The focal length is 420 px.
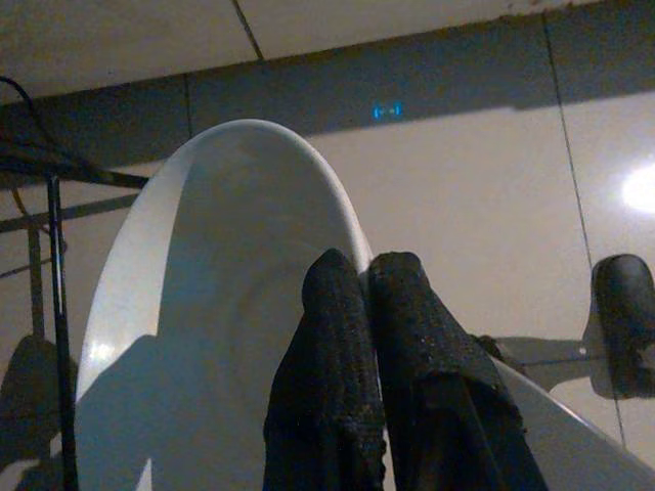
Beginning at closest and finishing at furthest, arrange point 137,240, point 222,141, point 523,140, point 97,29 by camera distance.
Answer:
point 222,141 < point 137,240 < point 97,29 < point 523,140

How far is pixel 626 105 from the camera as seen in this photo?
60.2 cm

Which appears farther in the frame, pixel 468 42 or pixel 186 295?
pixel 468 42

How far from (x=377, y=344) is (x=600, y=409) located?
0.65 m

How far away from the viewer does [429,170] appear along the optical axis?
24.63 inches

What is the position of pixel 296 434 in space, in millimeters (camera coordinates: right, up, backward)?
(-5, -27, -59)

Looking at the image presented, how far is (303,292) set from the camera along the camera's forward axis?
0.274ft

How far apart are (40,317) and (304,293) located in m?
0.73

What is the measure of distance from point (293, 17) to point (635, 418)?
2.305ft

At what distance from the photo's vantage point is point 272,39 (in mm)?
580

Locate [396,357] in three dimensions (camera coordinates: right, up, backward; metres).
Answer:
(0.011, -0.018, -0.067)

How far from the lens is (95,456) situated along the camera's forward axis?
0.17 m

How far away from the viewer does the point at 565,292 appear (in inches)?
23.24

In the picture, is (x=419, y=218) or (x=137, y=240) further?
(x=419, y=218)

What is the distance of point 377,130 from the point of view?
63.7cm

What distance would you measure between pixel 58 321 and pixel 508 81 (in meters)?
0.70

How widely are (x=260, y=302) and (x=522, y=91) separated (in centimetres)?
59.3

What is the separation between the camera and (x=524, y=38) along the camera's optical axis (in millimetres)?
621

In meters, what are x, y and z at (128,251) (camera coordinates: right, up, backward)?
(-0.099, -0.002, -0.200)

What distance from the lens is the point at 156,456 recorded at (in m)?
0.18

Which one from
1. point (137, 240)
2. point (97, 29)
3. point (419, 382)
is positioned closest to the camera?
point (419, 382)

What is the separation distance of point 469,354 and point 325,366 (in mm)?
22

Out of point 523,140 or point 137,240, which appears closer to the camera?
point 137,240
